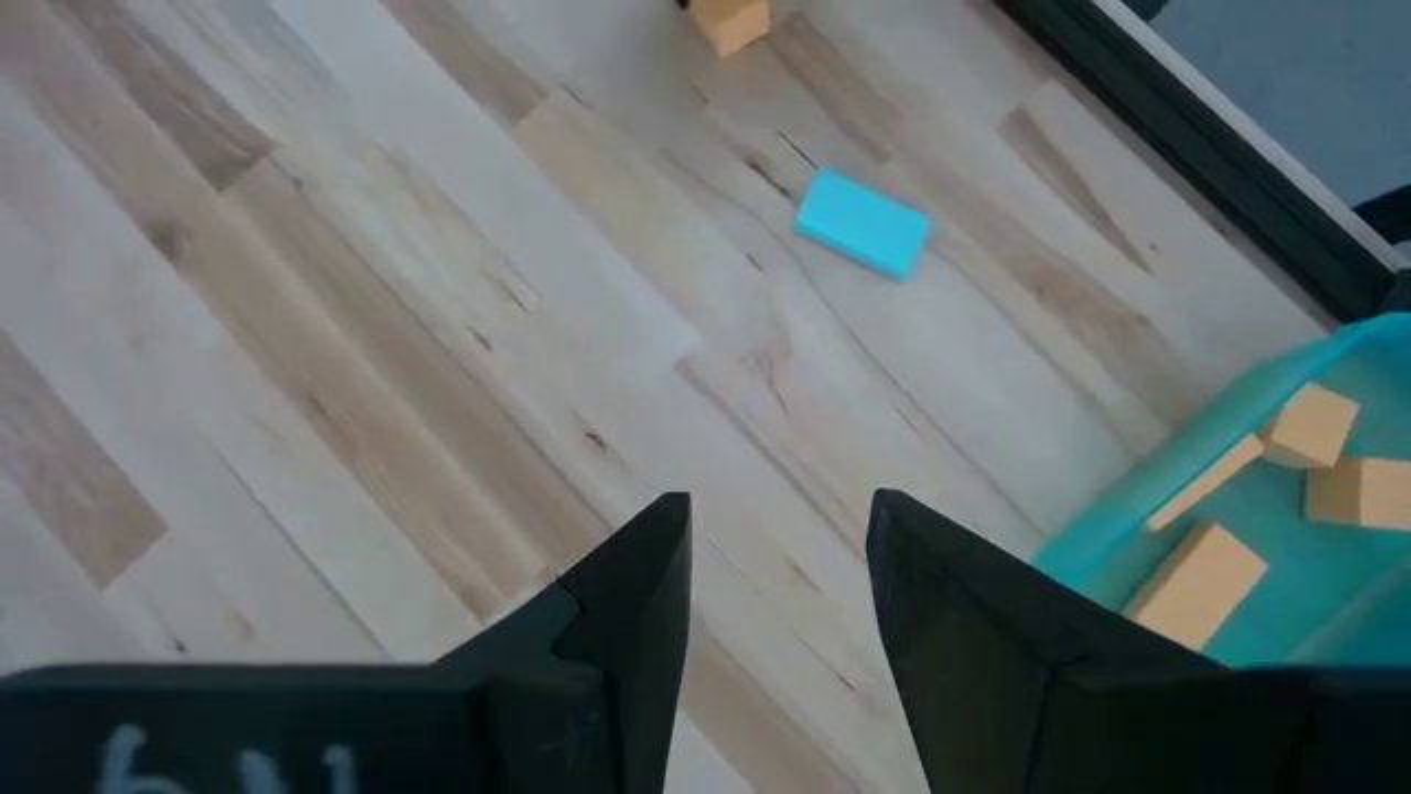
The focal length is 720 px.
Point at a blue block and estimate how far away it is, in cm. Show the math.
Position in the image: (869, 228)
Endpoints: (805, 196), (918, 251)
Apparent span = √((918 − 805)² + (251 − 196)²) = 126 px
Real span ≈ 6.0 cm
Distance from the camera = focal length × real span ÷ apparent span = 720 × 6.0 ÷ 126 = 34.3 cm
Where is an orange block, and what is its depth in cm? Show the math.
Position in the image: (1359, 492)
Endpoints: (1358, 459), (1358, 523)
Apparent span = 523 − 459 = 64 px
Real span ≈ 2.8 cm
Distance from the camera = focal length × real span ÷ apparent span = 720 × 2.8 ÷ 64 = 31.5 cm
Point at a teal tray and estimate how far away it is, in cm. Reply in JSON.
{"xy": [1326, 614], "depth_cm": 33.1}
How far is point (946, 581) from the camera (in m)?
0.076
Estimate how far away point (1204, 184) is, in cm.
34.8
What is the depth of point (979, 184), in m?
0.359
